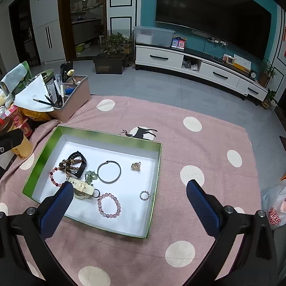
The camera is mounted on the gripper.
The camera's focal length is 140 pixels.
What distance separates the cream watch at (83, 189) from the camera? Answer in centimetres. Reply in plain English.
The z-distance from the camera to the cream watch at (83, 189) is 24.2cm.
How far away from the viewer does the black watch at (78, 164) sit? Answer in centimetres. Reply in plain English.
The black watch at (78, 164) appears at a camera distance of 32.9cm.
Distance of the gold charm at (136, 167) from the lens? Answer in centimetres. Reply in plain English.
The range from the camera to the gold charm at (136, 167) is 34.1cm.
